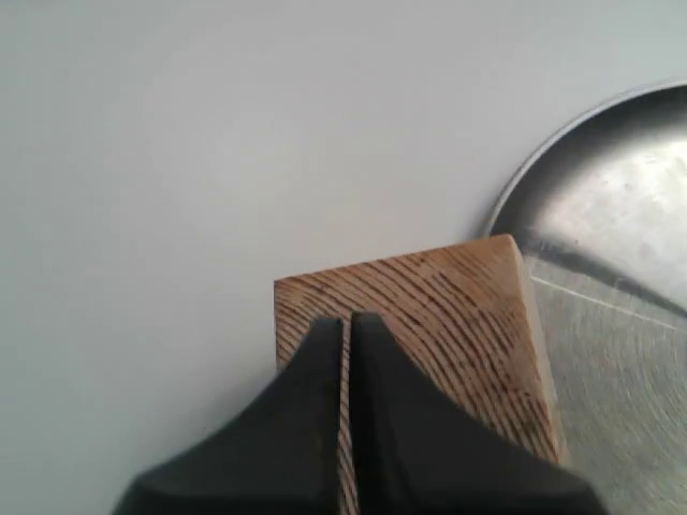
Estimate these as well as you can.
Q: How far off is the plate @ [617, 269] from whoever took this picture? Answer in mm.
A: About 249 millimeters from the camera.
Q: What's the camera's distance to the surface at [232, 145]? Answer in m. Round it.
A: Roughly 0.28 meters from the viewpoint.
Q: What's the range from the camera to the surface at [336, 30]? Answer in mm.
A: Close to 305 millimeters.
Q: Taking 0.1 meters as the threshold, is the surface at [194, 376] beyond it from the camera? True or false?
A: true
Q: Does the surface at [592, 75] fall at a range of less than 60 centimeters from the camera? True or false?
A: true
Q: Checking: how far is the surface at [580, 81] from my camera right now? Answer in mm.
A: Around 285 millimeters.
